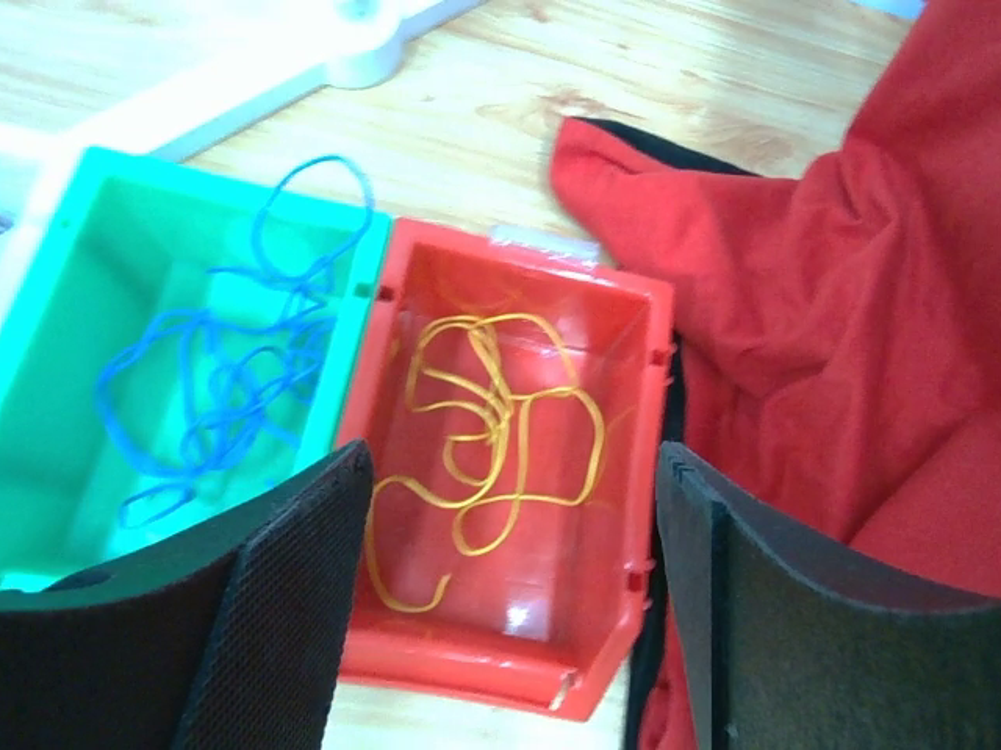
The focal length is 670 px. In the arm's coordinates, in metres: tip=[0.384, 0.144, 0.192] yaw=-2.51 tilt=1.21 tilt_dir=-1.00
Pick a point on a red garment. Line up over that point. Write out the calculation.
Red garment: at (947, 300)
Spot straight below the gripper: (468, 535)
Gap right in the image ≈ 0.228 m
Gap up in the image ≈ 0.112 m
Image right, in the arm's axes = (cos(yaw), sin(yaw)) = (cos(-2.51), sin(-2.51)) = (-0.807, -0.590)
Image up, in the arm's axes = (-sin(yaw), cos(yaw)) = (0.590, -0.807)
Move = gap right × image right + gap up × image up = 0.228 × (-0.807, -0.590) + 0.112 × (0.590, -0.807) = (-0.118, -0.225) m
Goal = tip + move = (0.384, 0.144) + (-0.118, -0.225) = (0.266, -0.081) m
Length of the move = √((-0.118)² + (-0.225)²) = 0.254 m
Lined up before moving (within 0.02 m)? 0.254 ≥ 0.02, so no
